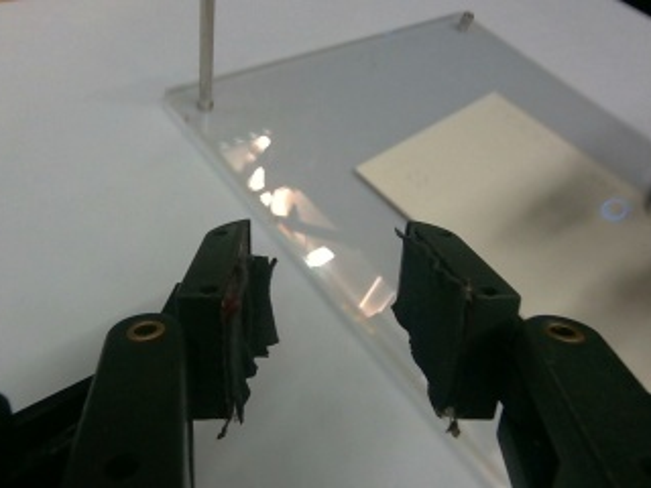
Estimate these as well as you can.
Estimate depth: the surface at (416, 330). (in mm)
Around 94 mm.
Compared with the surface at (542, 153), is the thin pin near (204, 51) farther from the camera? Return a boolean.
False
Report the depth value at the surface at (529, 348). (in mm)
That's 70 mm.
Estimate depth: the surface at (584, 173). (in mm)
I'd say 269 mm.
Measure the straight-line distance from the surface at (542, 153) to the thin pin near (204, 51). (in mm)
Around 200 mm, point to point.
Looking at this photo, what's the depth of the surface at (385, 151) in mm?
Close to 237 mm.
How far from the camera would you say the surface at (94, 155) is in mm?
The surface at (94, 155) sits about 187 mm away.
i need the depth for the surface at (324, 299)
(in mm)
174 mm.
